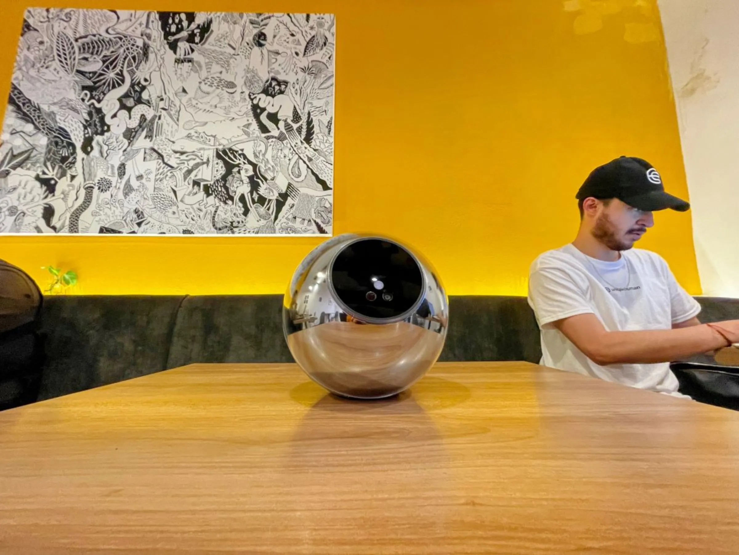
Not the length, the width: how wide is the chrome sphere orb? Answer: Edge to edge, the chrome sphere orb spans 20.8 centimetres.
I want the one farther from the camera, the black baseball cap seen at x=631, y=186 or the chrome sphere orb. Answer: Of the black baseball cap seen at x=631, y=186 and the chrome sphere orb, the one farther from the camera is the black baseball cap.
How far from the white t-shirt seen at x=611, y=303 is the chrome sphere orb seen at x=365, y=315? Answer: Between the chrome sphere orb seen at x=365, y=315 and the white t-shirt seen at x=611, y=303, the distance is 78.7 centimetres.
Please report the distance between the lens and the white t-shirt. Answer: Seen from the camera, the white t-shirt lies at a depth of 113.6 centimetres.
